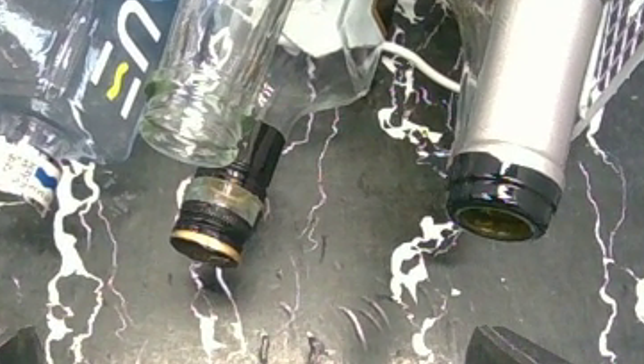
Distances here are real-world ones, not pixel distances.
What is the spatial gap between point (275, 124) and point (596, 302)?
0.163 meters

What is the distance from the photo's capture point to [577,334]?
0.340 meters

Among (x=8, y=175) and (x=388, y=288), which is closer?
(x=8, y=175)

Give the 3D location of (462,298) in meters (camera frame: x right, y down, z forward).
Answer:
(0.061, 0.052, 0.342)

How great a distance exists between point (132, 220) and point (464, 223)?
0.181 meters

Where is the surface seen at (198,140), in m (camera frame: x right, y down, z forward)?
(-0.035, -0.011, 0.216)

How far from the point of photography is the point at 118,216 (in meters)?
0.344

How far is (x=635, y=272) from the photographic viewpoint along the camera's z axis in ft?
1.159

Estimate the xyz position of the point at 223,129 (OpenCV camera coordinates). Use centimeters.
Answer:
(-2.8, -1.4, 21.7)

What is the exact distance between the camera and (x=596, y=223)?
361 millimetres

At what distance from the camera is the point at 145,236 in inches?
13.45

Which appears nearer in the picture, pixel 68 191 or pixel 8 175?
pixel 8 175

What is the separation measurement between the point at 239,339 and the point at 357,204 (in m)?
0.082

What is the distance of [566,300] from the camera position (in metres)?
0.346

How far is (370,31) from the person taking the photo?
1.074ft

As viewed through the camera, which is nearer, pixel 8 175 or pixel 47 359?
pixel 8 175

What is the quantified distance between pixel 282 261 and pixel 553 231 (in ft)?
0.406

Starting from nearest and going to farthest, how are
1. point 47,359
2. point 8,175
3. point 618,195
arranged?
point 8,175 → point 47,359 → point 618,195

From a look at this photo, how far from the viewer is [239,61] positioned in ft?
0.723

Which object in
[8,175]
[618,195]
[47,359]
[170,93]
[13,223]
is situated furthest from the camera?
[618,195]

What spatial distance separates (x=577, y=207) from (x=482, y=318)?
7.1 centimetres

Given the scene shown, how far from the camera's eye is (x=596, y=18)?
22.2 cm

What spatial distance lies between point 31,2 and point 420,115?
0.181 meters
